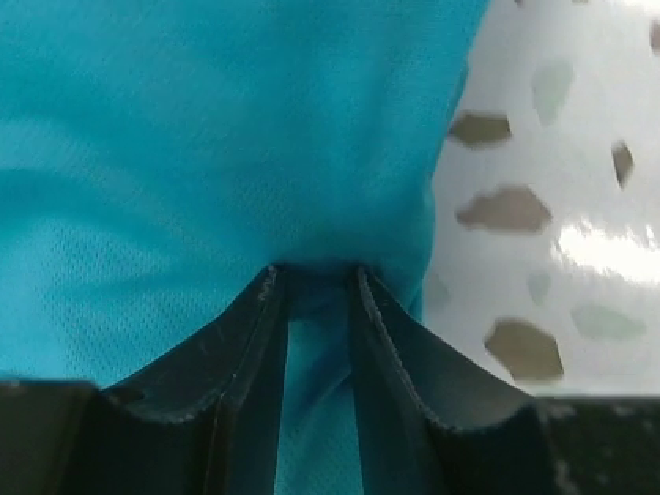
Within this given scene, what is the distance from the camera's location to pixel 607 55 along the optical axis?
12.6 centimetres

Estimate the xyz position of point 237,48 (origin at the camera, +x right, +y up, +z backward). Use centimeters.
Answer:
(-2.1, 4.5, -13.7)

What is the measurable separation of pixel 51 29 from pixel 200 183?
5.1 cm

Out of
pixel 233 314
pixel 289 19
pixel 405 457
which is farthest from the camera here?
pixel 289 19

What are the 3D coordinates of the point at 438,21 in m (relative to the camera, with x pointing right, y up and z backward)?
(0.023, 0.048, -0.129)

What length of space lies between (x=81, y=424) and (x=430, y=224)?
11.4 centimetres

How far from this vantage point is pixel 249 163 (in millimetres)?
144

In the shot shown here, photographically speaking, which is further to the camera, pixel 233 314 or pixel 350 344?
pixel 350 344

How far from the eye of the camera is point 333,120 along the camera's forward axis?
0.138m

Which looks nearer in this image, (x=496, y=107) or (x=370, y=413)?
(x=370, y=413)

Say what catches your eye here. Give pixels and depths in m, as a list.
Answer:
- teal cloth (122, 55): 0.141 m

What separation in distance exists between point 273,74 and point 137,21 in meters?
0.034

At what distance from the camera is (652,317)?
0.481 ft

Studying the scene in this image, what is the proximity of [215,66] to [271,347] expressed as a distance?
0.067m

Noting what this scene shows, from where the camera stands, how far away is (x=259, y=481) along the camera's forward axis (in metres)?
0.107

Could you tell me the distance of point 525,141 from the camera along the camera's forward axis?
13.7 cm

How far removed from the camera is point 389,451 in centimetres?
8.5

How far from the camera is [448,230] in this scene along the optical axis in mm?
150
